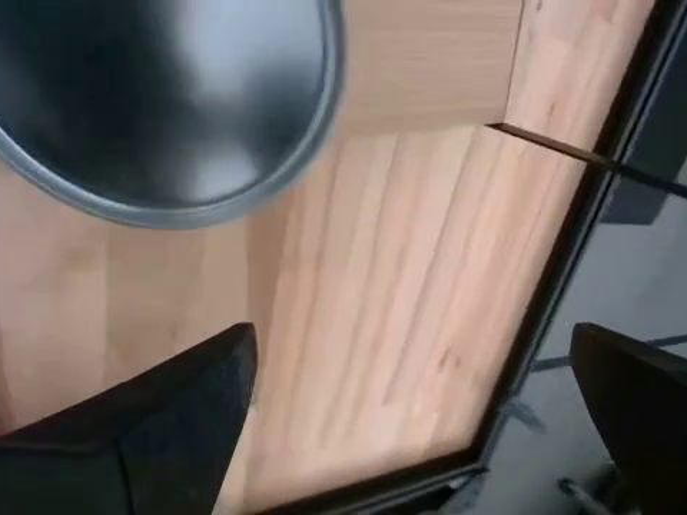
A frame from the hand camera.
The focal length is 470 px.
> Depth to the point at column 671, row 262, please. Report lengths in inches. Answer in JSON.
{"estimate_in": 88.7}
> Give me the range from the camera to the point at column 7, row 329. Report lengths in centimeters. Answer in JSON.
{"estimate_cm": 23.6}
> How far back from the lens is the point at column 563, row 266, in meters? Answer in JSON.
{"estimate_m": 0.394}
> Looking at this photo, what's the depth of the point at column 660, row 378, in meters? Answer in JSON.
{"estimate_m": 0.074}
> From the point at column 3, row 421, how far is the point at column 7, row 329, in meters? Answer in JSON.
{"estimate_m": 0.058}
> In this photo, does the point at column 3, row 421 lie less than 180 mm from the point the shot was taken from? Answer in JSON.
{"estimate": false}
